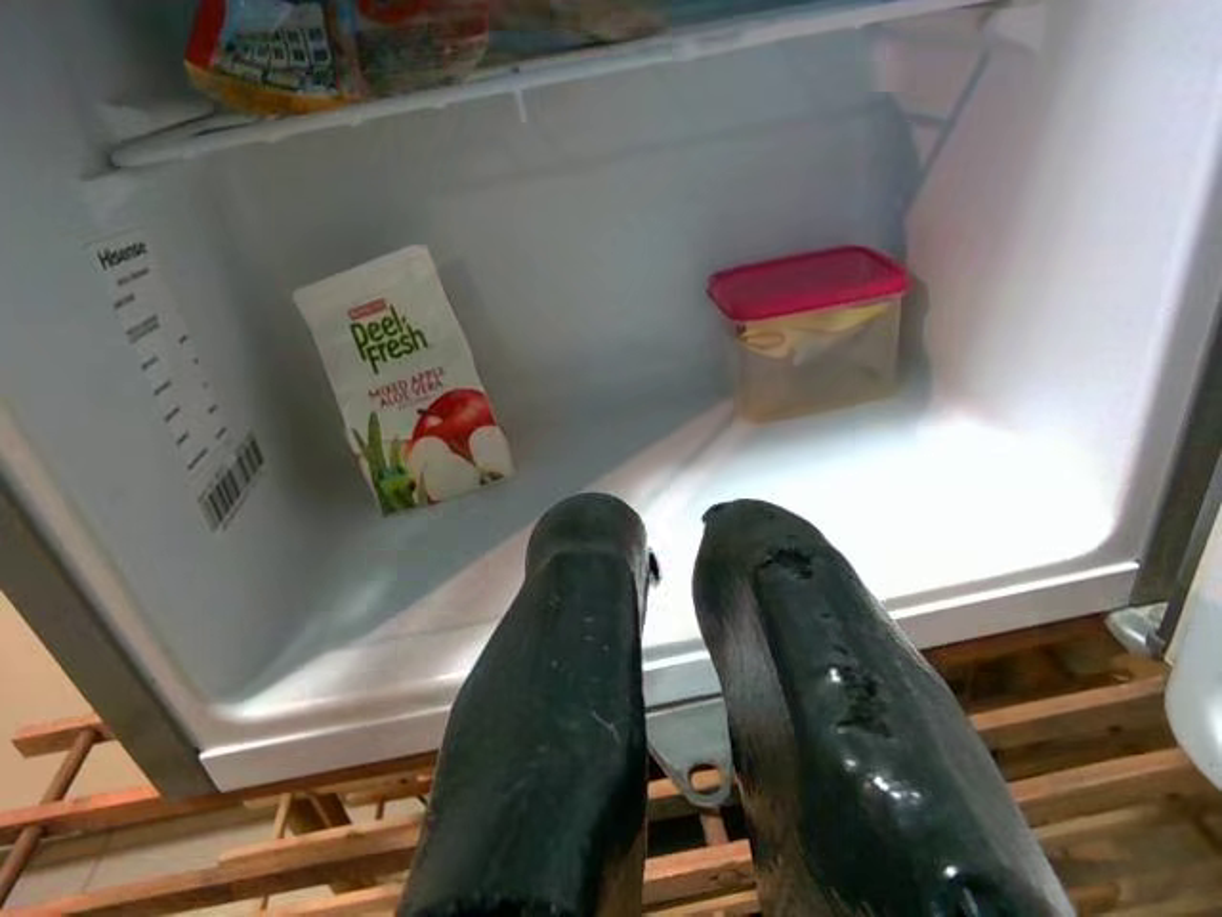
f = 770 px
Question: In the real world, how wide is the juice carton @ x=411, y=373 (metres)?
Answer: around 0.070 m

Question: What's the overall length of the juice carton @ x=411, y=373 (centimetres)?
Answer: around 12.4 cm

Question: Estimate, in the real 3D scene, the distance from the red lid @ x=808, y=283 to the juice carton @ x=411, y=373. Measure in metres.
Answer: around 0.216 m

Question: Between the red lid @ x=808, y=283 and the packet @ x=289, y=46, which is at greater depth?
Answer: the red lid

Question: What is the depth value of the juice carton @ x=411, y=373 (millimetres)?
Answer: around 390 mm

